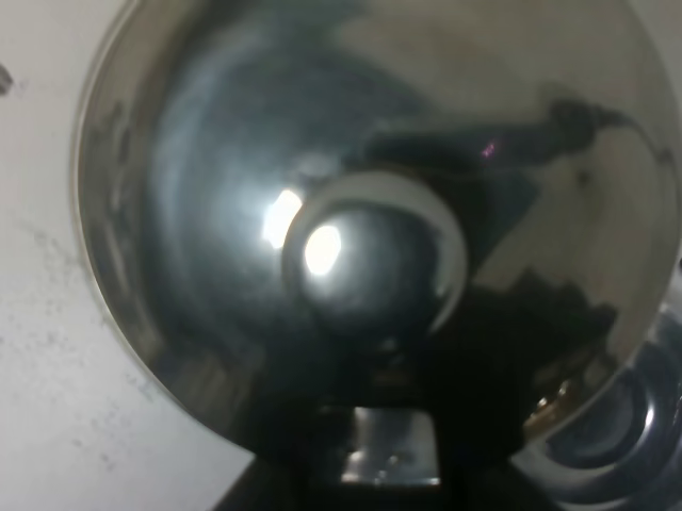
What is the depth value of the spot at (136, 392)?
About 23.8 cm

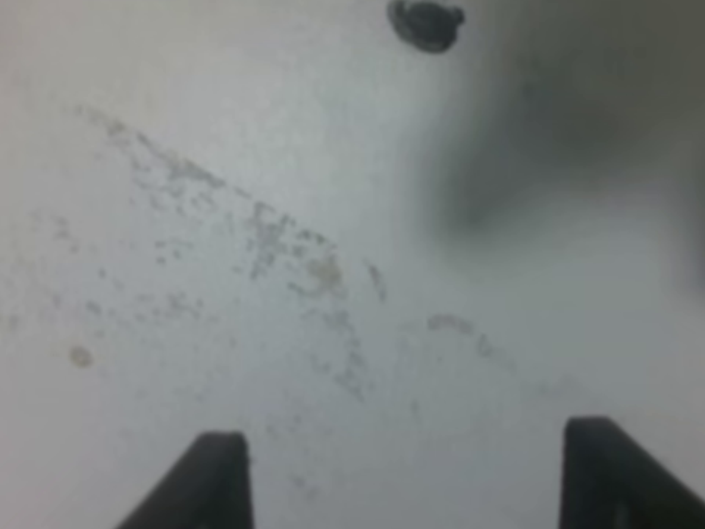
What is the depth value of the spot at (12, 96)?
About 16.7 cm

